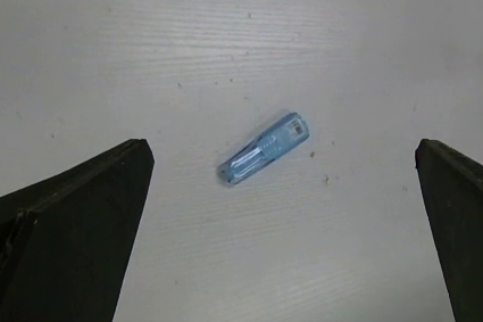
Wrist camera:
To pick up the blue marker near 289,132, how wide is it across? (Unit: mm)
24 millimetres
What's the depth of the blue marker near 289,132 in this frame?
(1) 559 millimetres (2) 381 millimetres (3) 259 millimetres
(2) 381 millimetres
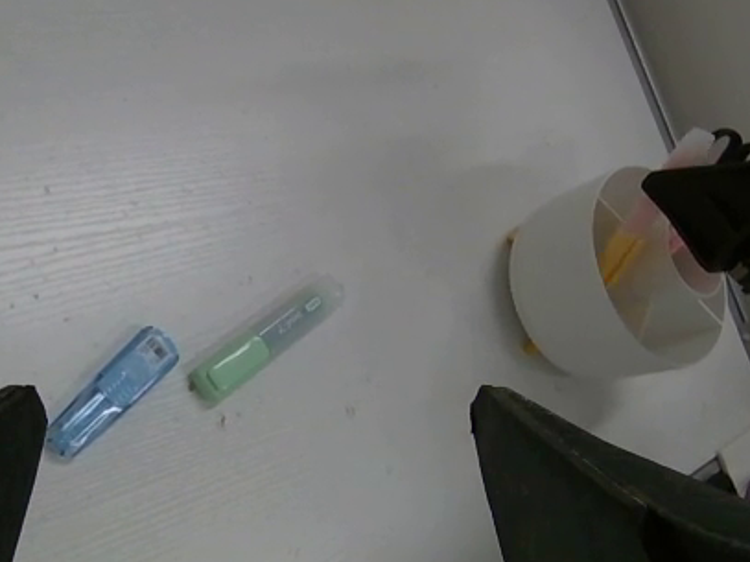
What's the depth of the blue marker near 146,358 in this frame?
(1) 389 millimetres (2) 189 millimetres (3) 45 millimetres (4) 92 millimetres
(1) 389 millimetres
